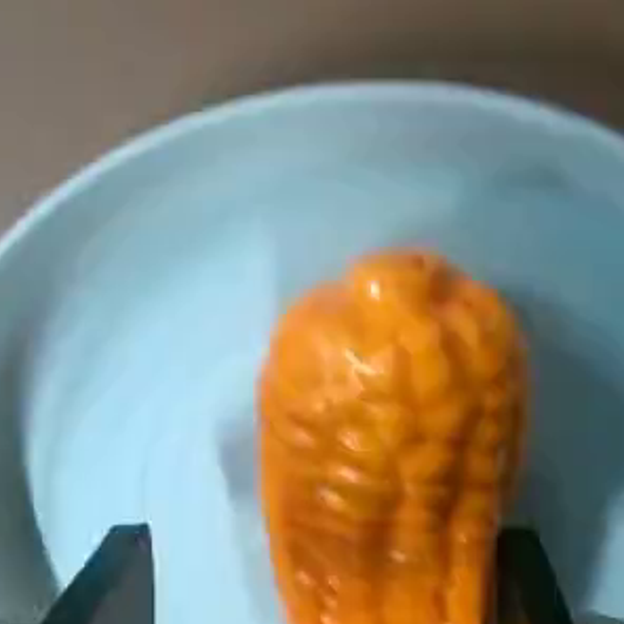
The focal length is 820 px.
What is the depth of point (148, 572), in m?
0.144
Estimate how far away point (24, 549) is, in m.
0.176
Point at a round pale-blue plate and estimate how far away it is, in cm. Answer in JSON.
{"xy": [100, 393], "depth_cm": 16.5}
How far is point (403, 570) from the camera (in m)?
0.124
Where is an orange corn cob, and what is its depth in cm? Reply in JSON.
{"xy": [388, 454], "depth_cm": 11.5}
